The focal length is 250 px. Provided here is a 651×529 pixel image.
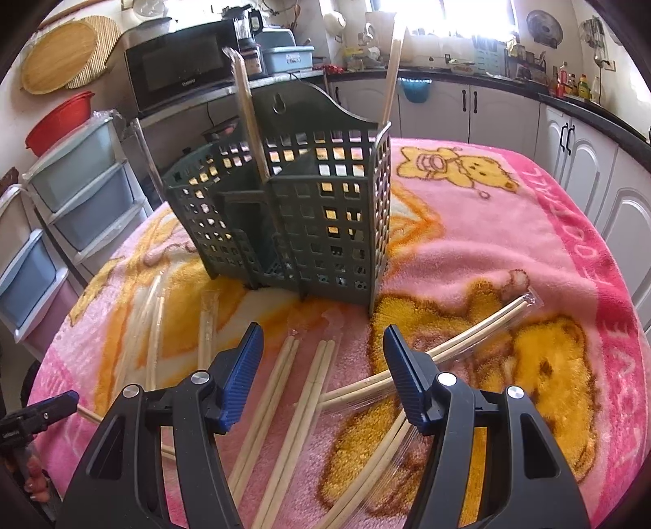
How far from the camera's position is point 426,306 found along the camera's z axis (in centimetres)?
17.5

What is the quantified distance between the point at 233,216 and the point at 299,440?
15.8 centimetres

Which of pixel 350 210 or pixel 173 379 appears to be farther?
pixel 173 379

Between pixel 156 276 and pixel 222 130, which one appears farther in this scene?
pixel 222 130

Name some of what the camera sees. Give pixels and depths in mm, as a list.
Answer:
- basket [292,211]: 147 mm

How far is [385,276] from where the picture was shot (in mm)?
208

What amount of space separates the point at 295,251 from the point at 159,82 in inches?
32.26

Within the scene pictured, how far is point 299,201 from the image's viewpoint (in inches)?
5.49

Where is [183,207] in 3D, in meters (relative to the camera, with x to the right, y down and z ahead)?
(-0.120, -0.051, 0.186)

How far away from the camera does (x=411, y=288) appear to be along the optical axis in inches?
7.58

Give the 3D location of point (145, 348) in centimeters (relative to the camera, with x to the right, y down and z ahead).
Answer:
(-17.1, 7.8, 18.6)

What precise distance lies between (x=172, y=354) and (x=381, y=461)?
7.22 inches

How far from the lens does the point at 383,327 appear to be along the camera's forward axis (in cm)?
17.2

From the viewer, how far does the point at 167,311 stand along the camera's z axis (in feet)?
0.714

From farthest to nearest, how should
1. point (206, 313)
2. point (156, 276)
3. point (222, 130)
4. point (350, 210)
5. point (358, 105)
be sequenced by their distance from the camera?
point (358, 105)
point (222, 130)
point (156, 276)
point (206, 313)
point (350, 210)

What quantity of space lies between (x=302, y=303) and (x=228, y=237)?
81 millimetres

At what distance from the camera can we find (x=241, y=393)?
81mm

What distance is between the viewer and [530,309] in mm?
149
